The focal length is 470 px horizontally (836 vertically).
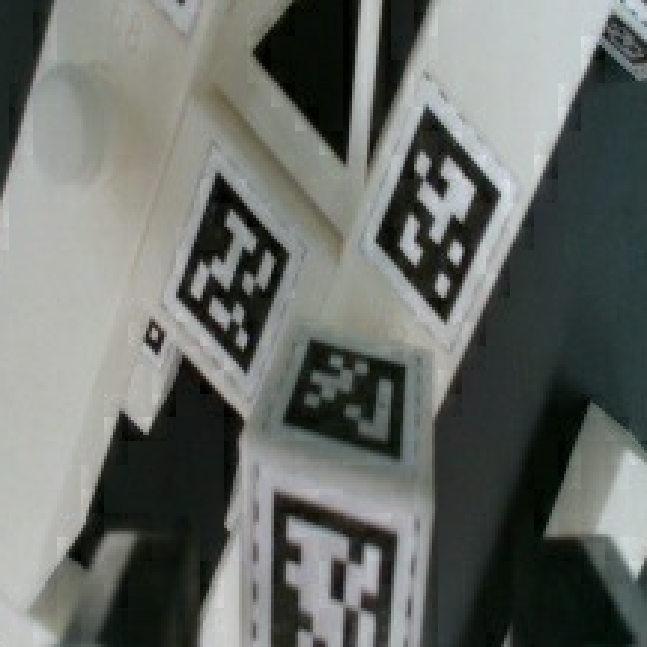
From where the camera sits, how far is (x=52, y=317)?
115 millimetres

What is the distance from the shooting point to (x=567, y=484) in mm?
208

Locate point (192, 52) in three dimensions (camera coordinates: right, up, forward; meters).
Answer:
(-0.029, 0.034, 0.105)

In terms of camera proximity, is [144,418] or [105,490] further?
[105,490]

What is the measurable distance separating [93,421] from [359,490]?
8.2 centimetres

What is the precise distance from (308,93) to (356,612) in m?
0.145

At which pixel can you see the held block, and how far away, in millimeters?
(338, 573), 80 millimeters

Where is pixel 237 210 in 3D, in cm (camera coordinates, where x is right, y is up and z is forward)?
(-2.0, 1.5, 11.1)

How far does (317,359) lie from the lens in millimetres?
97

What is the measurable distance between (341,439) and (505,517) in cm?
16.5

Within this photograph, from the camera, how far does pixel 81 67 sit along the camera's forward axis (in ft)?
0.339

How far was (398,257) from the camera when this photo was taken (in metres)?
0.109

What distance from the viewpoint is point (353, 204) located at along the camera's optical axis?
11.5 cm

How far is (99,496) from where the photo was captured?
236 mm

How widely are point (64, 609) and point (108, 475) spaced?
3.9 cm

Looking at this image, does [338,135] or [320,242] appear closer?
[320,242]

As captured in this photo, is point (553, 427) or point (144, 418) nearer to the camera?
point (144, 418)

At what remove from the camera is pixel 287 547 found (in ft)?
0.264
